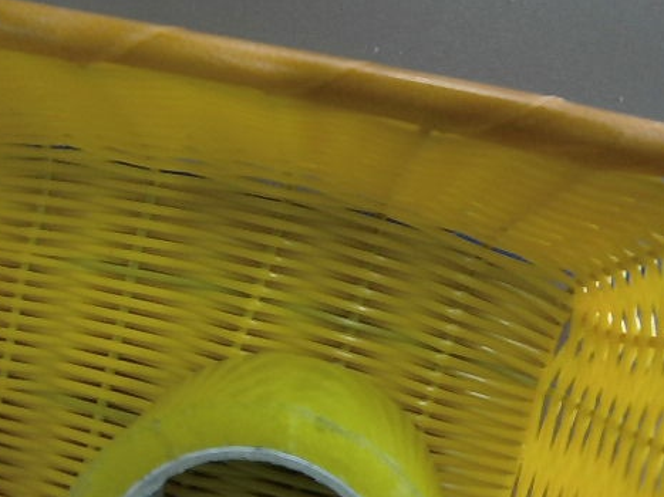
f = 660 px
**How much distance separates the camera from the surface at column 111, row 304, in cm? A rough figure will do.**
That's 22 cm.

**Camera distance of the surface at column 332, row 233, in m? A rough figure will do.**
Estimated at 0.21 m.

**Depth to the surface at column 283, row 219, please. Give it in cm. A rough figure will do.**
The camera is 21 cm from the surface at column 283, row 219.

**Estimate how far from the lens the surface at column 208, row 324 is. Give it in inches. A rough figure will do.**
About 8 in from the camera.

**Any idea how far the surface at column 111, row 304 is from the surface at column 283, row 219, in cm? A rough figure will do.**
That's roughly 7 cm.

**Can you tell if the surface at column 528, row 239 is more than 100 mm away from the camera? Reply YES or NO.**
YES

